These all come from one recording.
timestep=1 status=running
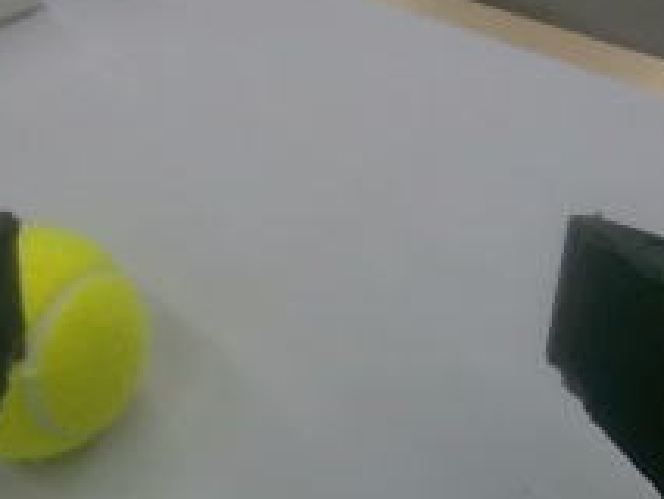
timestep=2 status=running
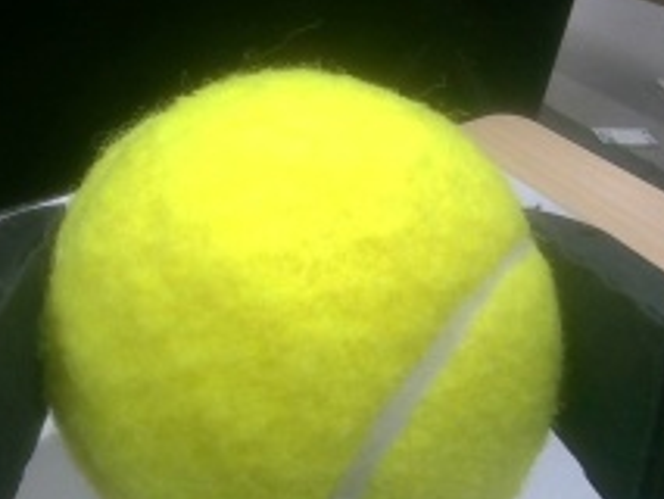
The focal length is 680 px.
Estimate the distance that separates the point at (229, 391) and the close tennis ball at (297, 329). Estimated: 0.9 cm.
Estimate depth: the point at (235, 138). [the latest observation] The camera is 6.9 cm from the point at (235, 138).
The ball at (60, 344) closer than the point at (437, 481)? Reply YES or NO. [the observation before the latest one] YES
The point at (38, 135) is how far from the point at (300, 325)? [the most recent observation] Around 119.7 cm.
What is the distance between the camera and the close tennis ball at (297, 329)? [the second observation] Close to 6.4 cm.
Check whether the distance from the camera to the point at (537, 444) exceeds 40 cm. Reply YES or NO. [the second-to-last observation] NO
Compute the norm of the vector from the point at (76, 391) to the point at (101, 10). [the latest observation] My estimate is 109.8 cm.
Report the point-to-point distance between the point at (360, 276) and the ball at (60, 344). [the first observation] The distance is about 13.8 cm.
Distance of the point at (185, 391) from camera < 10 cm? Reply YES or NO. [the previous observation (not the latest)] NO
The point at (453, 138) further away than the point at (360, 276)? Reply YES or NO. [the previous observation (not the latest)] YES
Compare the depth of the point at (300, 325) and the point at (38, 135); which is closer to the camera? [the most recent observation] The point at (300, 325) is in front.
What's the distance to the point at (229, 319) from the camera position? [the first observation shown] 25.2 cm.
